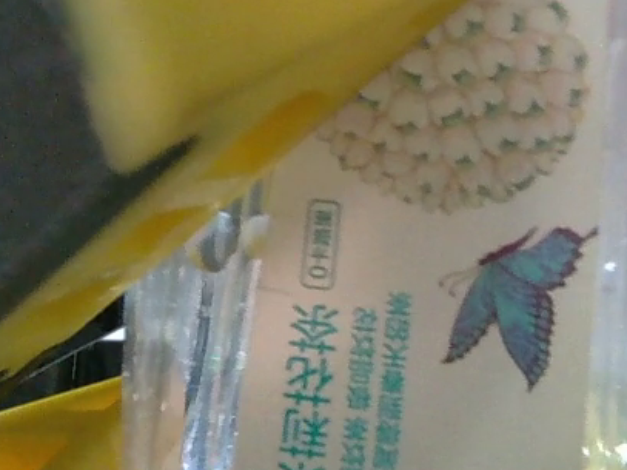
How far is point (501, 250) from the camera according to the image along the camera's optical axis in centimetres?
6.0

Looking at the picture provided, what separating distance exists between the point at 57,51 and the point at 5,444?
0.059 m

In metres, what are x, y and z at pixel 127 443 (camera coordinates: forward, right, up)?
(0.077, -0.022, -0.025)

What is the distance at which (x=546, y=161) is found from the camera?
5.8 cm

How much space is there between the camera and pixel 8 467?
0.078 meters

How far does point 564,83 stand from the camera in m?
0.057

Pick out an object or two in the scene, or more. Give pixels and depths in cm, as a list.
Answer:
- beige butterfly label (461,202): 5.9 cm

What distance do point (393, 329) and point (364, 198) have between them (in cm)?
1.3

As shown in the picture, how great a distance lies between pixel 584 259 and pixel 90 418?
62 millimetres

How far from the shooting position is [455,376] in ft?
0.200

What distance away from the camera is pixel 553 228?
0.059 m

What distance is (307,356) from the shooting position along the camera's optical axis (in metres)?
0.061

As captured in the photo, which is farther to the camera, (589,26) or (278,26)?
(589,26)

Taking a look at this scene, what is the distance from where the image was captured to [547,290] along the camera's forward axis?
59 mm

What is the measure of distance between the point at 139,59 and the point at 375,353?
38mm

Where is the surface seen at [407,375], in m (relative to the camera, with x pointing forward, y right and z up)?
(0.061, 0.009, -0.014)

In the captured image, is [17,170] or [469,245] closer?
[17,170]
